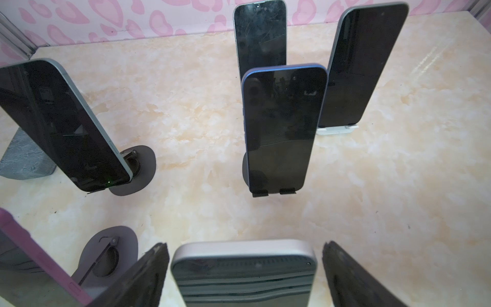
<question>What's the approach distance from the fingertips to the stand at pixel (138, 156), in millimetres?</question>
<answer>About 205 millimetres, forward only.</answer>
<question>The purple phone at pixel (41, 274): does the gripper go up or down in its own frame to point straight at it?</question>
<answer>The gripper should go down.</answer>
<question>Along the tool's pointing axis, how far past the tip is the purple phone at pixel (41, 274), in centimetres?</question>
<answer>1.9 centimetres along the approach axis.</answer>
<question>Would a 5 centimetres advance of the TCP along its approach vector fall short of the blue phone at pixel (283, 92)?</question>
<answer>Yes.</answer>
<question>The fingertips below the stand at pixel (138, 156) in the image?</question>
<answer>Yes.</answer>
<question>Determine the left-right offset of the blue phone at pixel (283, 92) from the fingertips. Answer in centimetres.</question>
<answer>Estimate: 3.3 centimetres right.</answer>
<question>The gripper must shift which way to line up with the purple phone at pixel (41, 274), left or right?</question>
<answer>My answer: left.</answer>
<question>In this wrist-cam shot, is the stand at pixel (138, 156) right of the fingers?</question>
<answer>No.</answer>
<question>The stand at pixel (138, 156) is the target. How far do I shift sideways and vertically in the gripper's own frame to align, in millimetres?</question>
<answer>It's 186 millimetres left and 49 millimetres down.</answer>
